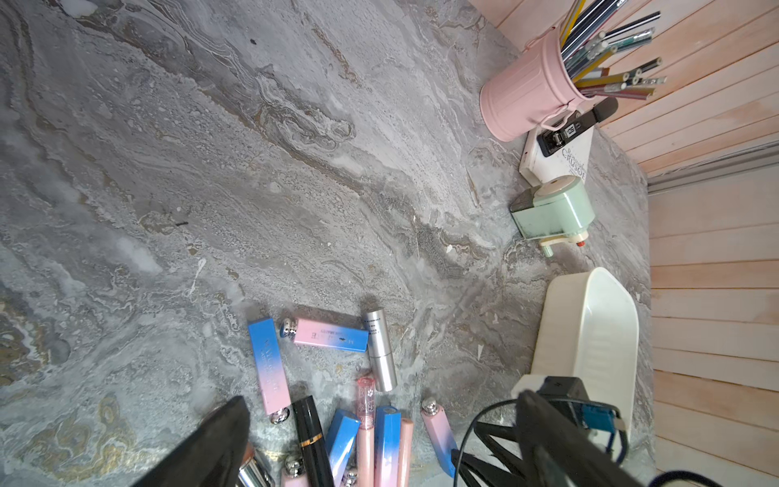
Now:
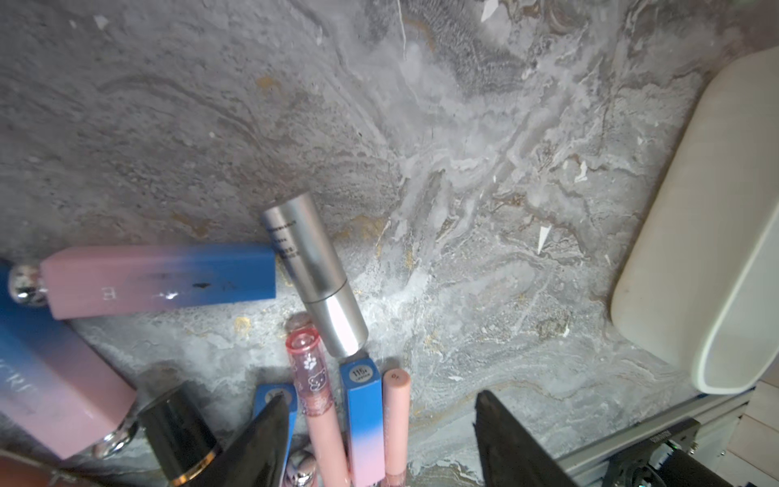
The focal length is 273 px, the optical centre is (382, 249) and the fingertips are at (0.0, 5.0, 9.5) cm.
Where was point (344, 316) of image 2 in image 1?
[388, 369]
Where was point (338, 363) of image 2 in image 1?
[381, 396]
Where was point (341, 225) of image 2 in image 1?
[388, 326]
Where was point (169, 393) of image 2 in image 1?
[304, 397]
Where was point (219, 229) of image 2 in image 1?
[342, 319]
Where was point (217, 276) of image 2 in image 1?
[348, 336]
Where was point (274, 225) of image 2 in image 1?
[369, 319]
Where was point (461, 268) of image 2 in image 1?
[439, 360]
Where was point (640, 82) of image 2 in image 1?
[515, 281]
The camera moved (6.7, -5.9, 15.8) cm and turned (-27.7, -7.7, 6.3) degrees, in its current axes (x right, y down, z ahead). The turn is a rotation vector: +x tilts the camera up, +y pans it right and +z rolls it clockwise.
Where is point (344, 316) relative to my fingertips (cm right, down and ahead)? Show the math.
Same point in image 1: (388, 369)
Lens distortion: small, but non-square pixels can throw off triangulation
Depth ≈ 12.6 cm
Right of the camera ≈ -1.7 cm
Down from the camera ≈ 2.9 cm
From the fingertips = (right, down, depth) − fingertips = (-1.7, 2.9, 12.6) − (0.0, 5.0, 9.5) = (-1.7, -2.1, 3.1) cm
Between the fingers? no
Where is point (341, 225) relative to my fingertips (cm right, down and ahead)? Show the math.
Same point in image 1: (388, 326)
Lens distortion: small
With the camera's turn undone = (388, 326) rotated by (27.7, 7.7, -6.3) degrees = (426, 188)
Disparity in x = 426 − 341 = 85 px
Pixels from centre = 426 − 382 = 44 px
Depth = (focal length × move right − pixels from centre × move ahead) / disparity = (273 × 6.7 − 44 × 15.8) / 85 = (1829.1 − 695.2) / 85 = 1133.9 / 85 = 13.3 cm
Right of the camera = (x − centre x) × depth / focal length = (341 − 382) × 13.3 / 273 = -2.0 cm
Down from the camera = (y − centre y) × depth / focal length = (225 − 249) × 13.3 / 273 = -1.2 cm
From the fingertips = (right, down, depth) − fingertips = (-2.0, -1.2, 13.3) − (0.0, 5.0, 9.5) = (-2.0, -6.2, 3.8) cm
Between the fingers? no
